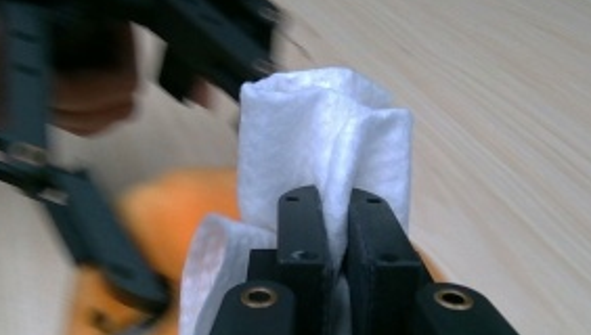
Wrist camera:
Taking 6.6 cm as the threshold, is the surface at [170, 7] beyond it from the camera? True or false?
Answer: true
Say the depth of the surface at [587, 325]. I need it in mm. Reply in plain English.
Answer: The estimated depth of the surface at [587, 325] from the camera is 214 mm.
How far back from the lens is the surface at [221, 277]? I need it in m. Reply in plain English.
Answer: Looking through the camera, the surface at [221, 277] is about 0.094 m away.
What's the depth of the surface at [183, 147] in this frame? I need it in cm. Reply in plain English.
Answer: The distance from the camera to the surface at [183, 147] is 29.6 cm.
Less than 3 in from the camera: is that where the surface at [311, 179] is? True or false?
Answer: false
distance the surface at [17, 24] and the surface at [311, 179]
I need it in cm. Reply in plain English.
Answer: The surface at [17, 24] and the surface at [311, 179] are 9.2 cm apart.
